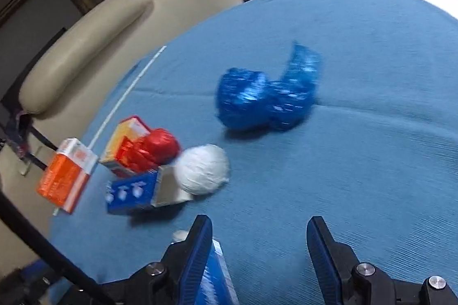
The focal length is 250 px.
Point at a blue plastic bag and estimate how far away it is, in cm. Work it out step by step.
Pixel: (249, 101)
Endpoints: (218, 87), (316, 85)
Span in the image = sqrt((316 - 218)^2 + (87 - 85)^2) = 98 px
True span ≈ 10.4 cm
Distance from the camera = focal length * true span / span in the image = 250 * 10.4 / 98 = 26.5 cm
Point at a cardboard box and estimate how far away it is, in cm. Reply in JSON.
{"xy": [63, 182], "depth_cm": 36.1}
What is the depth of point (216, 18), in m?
0.654
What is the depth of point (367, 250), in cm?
16.3
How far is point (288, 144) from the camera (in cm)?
25.7
